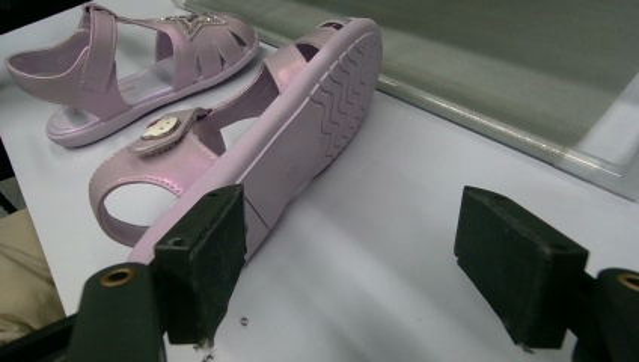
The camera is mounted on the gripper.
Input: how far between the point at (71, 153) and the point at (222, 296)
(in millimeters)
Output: approx. 238 millimeters
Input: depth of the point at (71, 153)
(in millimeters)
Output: approx. 247 millimeters
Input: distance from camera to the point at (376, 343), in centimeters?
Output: approx. 12.8 centimeters
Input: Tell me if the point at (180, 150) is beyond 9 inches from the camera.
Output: nope
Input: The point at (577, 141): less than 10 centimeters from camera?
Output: nope
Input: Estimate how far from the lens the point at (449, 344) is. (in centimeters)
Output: approx. 12.4 centimeters
